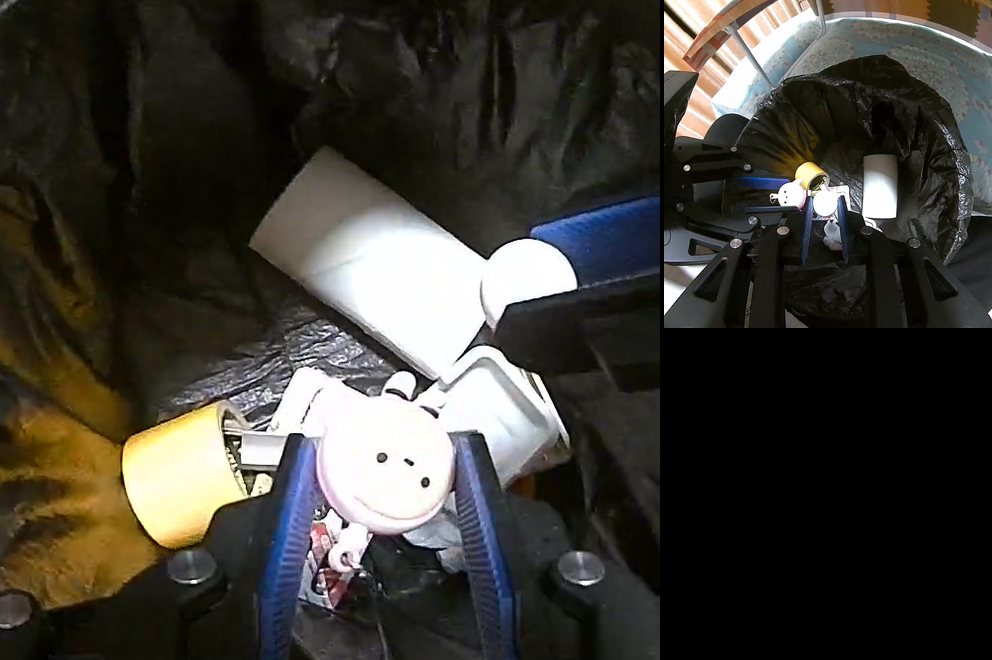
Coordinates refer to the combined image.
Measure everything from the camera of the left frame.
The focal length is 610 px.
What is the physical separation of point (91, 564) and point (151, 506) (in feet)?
0.188

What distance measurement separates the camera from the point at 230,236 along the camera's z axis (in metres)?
0.253

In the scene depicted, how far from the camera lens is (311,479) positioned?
114 mm

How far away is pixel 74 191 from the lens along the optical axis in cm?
13.1

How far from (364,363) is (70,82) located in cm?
17.8

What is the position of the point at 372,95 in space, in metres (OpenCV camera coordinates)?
(0.014, -0.084, 0.206)

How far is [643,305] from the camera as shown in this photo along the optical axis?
0.088 m

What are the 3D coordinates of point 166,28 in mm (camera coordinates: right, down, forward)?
(-34, -60, 109)

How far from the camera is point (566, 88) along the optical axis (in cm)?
18.1

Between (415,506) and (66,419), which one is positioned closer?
(415,506)

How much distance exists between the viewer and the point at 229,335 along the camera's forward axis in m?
0.249

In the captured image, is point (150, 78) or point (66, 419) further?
point (66, 419)

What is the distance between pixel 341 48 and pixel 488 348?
143mm

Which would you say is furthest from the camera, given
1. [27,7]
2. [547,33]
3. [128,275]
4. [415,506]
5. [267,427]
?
[267,427]

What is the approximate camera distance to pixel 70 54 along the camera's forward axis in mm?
97

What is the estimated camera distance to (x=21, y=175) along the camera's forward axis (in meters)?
0.103

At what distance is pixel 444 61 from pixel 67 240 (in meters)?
0.131
